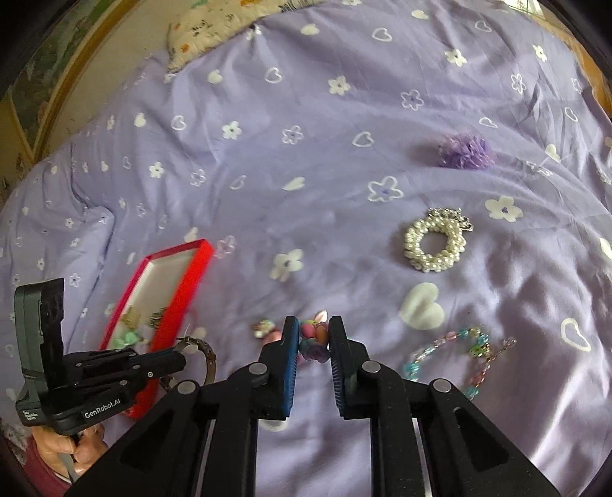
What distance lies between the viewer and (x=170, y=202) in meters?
0.49

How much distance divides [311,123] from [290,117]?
5.0cm

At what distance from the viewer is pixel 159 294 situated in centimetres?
34.8

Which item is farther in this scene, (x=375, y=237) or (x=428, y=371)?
(x=375, y=237)

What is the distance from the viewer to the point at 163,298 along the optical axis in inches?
13.19

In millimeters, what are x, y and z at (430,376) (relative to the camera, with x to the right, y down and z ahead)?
(80, 77, 130)

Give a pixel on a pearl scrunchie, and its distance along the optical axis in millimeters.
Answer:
(435,247), 189 millimeters

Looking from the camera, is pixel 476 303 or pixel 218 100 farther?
pixel 218 100

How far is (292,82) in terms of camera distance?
378 mm

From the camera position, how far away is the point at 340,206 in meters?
0.28

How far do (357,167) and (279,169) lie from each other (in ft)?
0.48

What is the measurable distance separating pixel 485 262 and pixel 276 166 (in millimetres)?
364

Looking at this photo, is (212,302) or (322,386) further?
(212,302)

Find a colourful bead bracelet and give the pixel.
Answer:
[314,340]

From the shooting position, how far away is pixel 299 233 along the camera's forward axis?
0.911 feet

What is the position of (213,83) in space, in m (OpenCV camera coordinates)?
(-0.219, -0.402, 0.384)

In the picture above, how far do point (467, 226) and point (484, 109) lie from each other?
31.8 cm

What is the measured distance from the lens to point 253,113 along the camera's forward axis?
41.8cm

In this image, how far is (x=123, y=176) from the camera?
0.50 m
